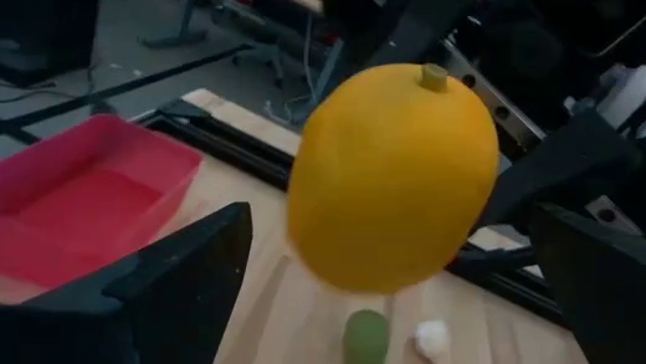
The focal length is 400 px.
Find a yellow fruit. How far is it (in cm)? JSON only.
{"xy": [395, 170], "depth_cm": 9.0}
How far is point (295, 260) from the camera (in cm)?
47.6
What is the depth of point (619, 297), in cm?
7.6
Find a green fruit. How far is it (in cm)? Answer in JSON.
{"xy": [367, 323], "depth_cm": 39.0}
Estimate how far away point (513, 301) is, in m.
0.588
